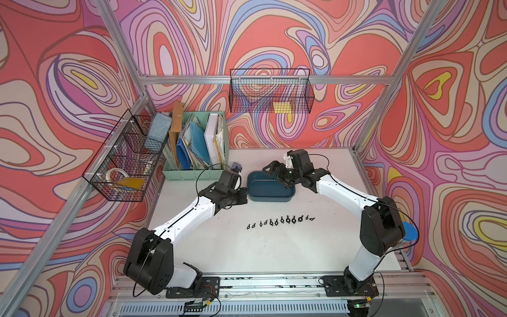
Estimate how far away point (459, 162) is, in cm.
63.1
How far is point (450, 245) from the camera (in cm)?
66.7
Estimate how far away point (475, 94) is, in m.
0.576
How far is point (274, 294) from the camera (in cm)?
74.4
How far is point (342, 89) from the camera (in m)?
0.982
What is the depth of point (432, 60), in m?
0.733
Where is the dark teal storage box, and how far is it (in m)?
(261, 187), 1.043 m
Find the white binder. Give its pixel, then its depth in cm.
(214, 130), 94.3 cm
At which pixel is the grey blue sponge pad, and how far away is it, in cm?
(160, 123), 82.0 cm
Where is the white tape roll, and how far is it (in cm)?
(115, 169), 71.5 cm
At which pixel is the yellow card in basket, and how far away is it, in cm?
(135, 183), 68.9 cm
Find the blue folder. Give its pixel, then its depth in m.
(199, 148), 0.976 m
